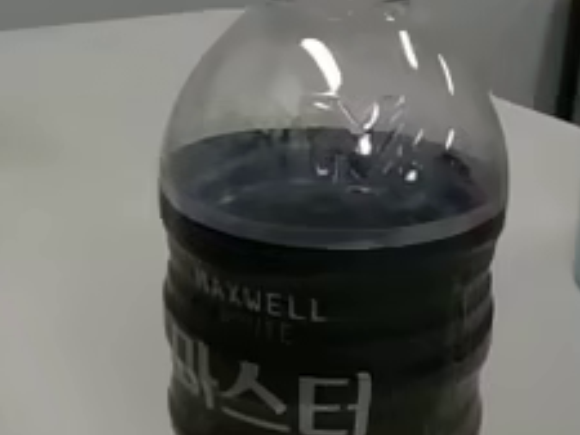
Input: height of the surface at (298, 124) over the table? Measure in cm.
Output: 13.6 cm.
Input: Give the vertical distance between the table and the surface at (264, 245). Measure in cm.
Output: 11.8 cm.
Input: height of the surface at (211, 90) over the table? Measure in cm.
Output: 13.8 cm.
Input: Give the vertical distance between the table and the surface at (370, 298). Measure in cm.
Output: 11.0 cm.
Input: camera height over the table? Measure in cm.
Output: 18.9 cm.
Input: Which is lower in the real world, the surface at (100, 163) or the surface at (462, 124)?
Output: The surface at (100, 163).
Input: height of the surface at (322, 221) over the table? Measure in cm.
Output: 12.3 cm.
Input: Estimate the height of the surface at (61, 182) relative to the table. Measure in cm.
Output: 0.0 cm.
